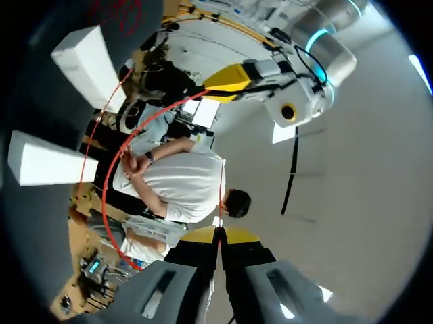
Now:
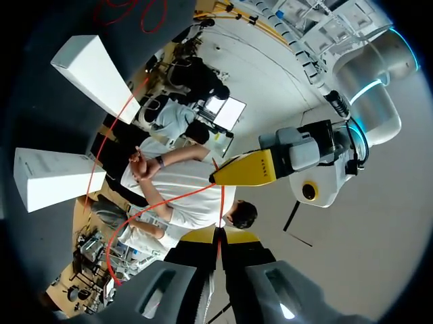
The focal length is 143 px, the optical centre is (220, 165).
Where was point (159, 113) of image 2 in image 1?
[139, 118]
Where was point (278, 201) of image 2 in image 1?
[270, 187]
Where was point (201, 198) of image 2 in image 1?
[194, 187]
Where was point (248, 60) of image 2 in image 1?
[216, 57]
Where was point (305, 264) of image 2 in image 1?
[312, 240]
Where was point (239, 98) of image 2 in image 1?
hidden
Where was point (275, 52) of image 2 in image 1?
[241, 46]
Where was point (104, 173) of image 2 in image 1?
[96, 162]
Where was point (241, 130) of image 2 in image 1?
[220, 129]
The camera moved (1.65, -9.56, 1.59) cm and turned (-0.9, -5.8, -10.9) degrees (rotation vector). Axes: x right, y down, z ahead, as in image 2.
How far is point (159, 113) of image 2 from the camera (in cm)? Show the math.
In image 1: (139, 118)
Lens distortion: too large to triangulate
Depth ≈ 109.5 cm
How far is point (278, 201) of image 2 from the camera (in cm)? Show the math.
In image 1: (270, 187)
Lens distortion: too large to triangulate
Depth ≈ 216.8 cm
